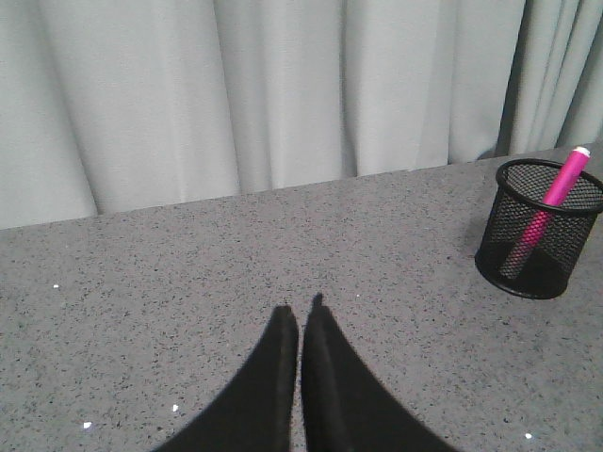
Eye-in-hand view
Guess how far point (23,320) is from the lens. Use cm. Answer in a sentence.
Point (23,320) sits 38.4 centimeters from the camera.

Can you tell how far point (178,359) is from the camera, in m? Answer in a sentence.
The z-distance from the camera to point (178,359) is 0.354 meters.

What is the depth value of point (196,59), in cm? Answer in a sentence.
The depth of point (196,59) is 44.5 centimeters.

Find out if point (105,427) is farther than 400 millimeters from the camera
no

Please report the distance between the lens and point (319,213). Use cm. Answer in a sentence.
Along the camera's viewing axis, point (319,213) is 52.3 centimeters out.

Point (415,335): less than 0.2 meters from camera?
no

